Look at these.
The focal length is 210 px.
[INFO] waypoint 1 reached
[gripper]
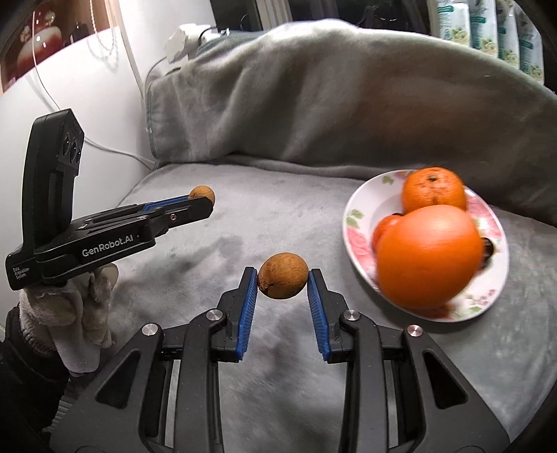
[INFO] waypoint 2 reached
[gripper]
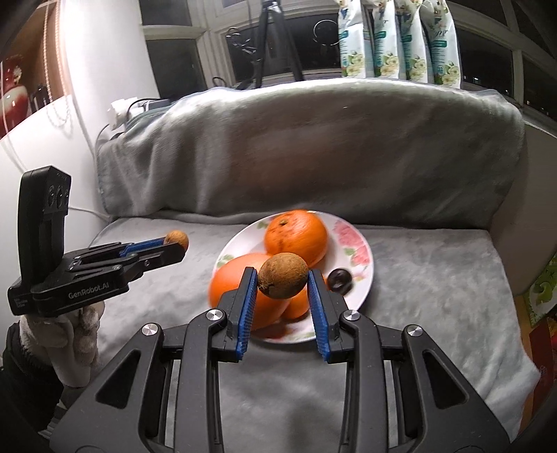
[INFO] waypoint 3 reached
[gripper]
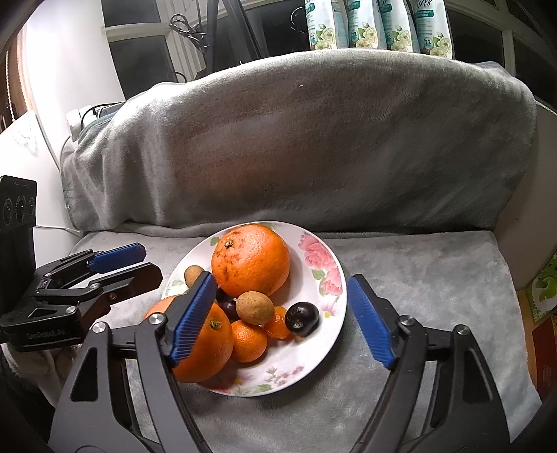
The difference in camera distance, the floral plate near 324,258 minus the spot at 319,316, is 41 millimetres.
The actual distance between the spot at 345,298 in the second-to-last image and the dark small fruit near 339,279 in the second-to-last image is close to 20 millimetres.
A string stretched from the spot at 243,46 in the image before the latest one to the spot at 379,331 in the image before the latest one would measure 374 millimetres.
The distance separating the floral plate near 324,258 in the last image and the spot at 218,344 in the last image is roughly 120 millimetres.
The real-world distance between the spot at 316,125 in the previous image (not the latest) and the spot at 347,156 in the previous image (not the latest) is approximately 51 millimetres.
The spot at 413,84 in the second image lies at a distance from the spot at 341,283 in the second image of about 235 millimetres.
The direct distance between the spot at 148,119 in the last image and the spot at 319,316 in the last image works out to 261 millimetres.
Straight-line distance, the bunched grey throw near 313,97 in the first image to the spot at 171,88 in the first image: 270 millimetres.
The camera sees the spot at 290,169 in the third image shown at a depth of 205 millimetres.
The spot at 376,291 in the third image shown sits 178 millimetres from the camera.
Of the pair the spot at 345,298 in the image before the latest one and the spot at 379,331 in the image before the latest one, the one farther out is the spot at 345,298 in the image before the latest one.
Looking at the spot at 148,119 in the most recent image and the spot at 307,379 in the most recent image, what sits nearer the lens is the spot at 307,379 in the most recent image.
